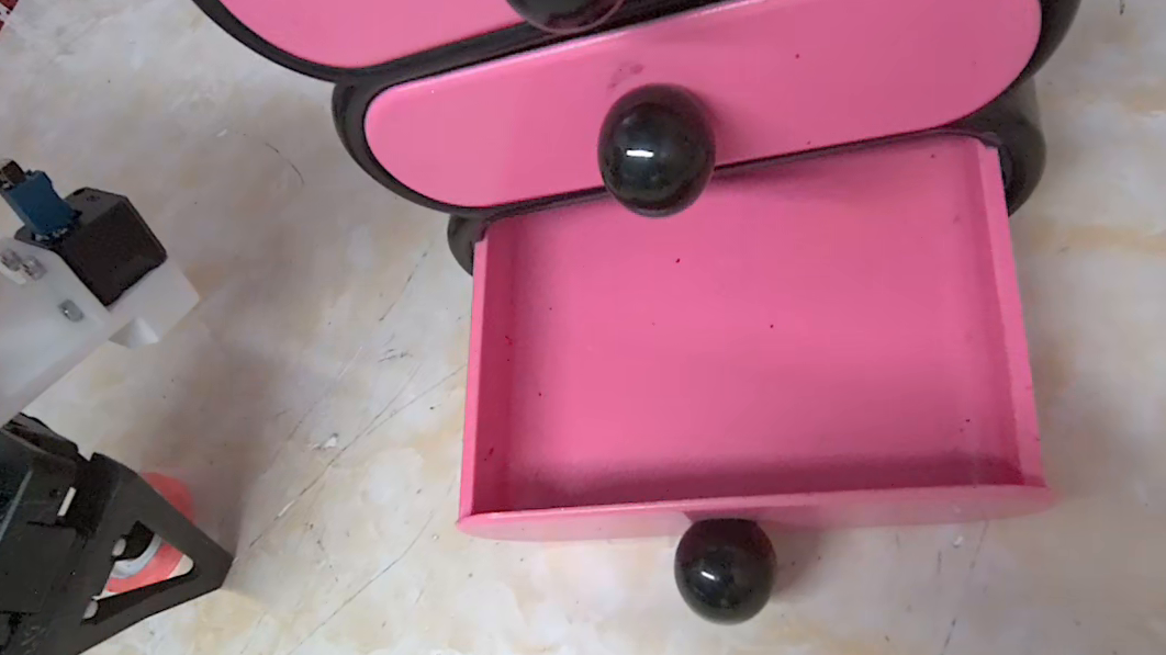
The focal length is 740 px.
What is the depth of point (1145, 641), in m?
0.20
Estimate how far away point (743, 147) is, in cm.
21.2
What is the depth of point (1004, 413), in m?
0.22
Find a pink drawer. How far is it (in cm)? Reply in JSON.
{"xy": [886, 48], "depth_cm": 17.6}
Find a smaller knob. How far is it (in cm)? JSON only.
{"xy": [652, 139], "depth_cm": 18.7}
